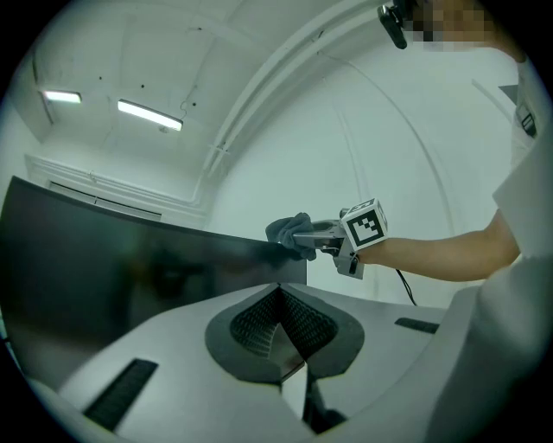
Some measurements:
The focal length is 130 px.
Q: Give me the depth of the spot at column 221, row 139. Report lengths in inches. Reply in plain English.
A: It's about 71.7 inches away.
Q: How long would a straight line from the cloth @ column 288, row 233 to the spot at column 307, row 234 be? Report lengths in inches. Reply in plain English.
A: 1.7 inches
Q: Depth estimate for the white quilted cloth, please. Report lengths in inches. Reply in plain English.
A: No white quilted cloth in view, so I can't say.
